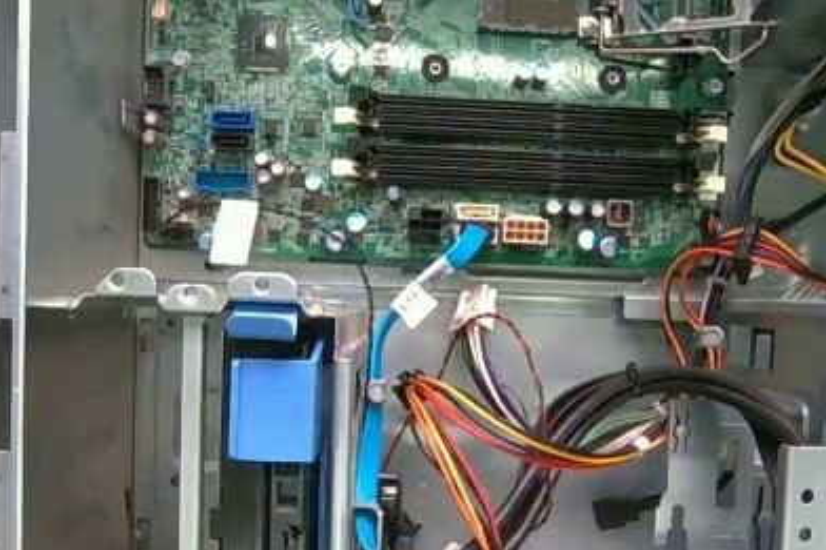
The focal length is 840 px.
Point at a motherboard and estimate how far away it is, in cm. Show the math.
Pixel: (422, 17)
Edge pixels: (149, 26), (728, 43)
Size in pixels = √((728 - 149)² + (43 - 26)²) = 579 px
True size ≈ 23.8 cm
Distance from the camera = focal length · true size / size in pixels = 840 · 23.8 / 579 = 34.5 cm
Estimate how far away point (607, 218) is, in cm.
34.6
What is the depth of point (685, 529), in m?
0.32
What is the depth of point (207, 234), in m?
0.34
